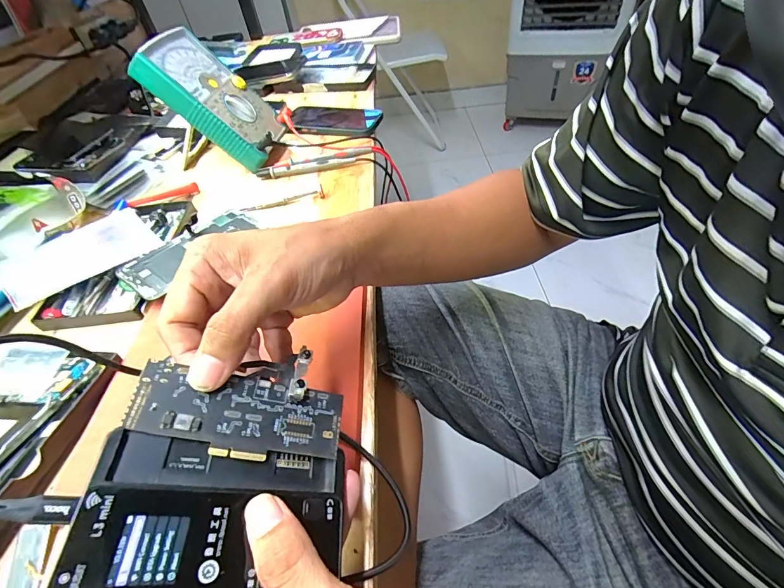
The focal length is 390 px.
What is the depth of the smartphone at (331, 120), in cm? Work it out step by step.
Edges: (291, 117), (382, 119)
True size across the view ~ 13.8 cm
Size in the image = sqrt((382 - 291)**2 + (119 - 117)**2) = 91 px
Distance = focal length * true size / size in the image = 390 * 13.8 / 91 = 59.1 cm
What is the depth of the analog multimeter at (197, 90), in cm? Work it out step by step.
Edges: (138, 48), (269, 156)
True size across the view ~ 21.3 cm
Size in the image = sqrt((269 - 138)**2 + (156 - 48)**2) = 170 px
Distance = focal length * true size / size in the image = 390 * 21.3 / 170 = 48.9 cm
